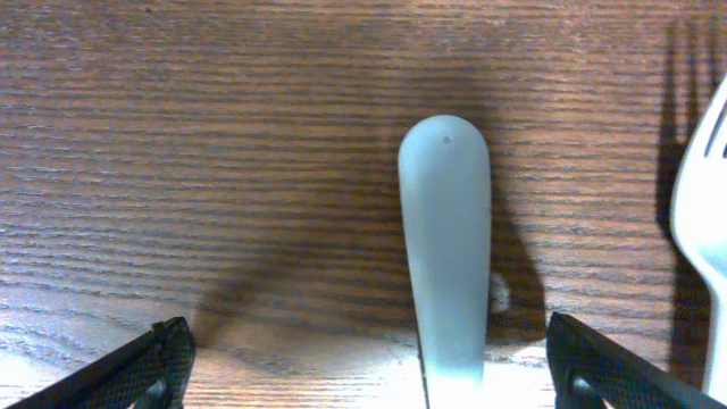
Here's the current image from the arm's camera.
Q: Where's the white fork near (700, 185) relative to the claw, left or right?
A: right
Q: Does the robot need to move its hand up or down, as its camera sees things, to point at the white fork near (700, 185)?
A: up
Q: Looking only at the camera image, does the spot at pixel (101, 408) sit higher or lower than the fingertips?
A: lower
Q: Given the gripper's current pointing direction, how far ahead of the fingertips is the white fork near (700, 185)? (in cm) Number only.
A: 1.5
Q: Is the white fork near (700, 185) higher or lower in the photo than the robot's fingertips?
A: higher
